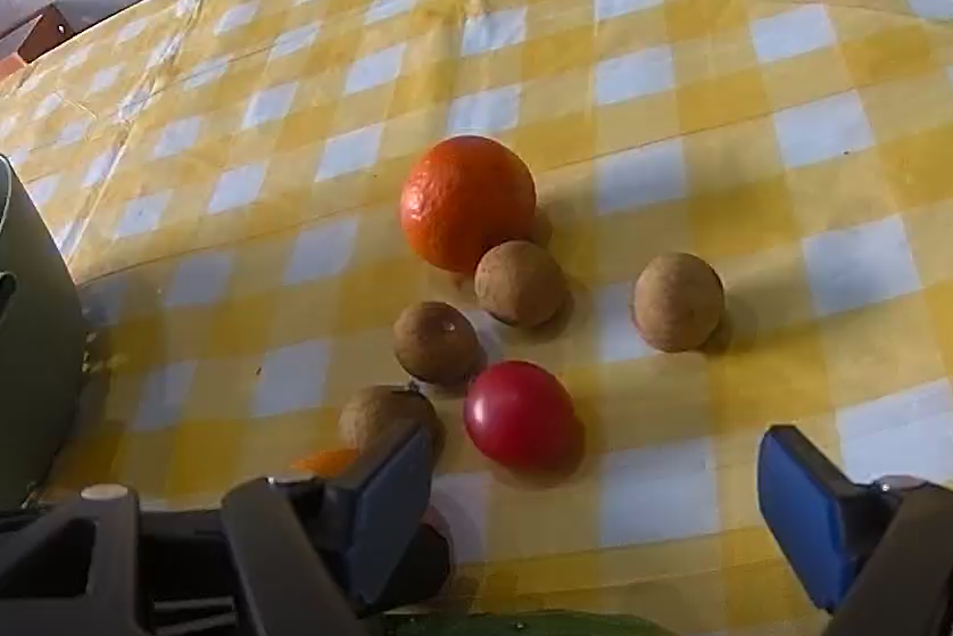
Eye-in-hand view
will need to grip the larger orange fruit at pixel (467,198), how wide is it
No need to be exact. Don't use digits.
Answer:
four centimetres
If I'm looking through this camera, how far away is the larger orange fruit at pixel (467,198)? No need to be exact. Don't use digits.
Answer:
twenty-five centimetres
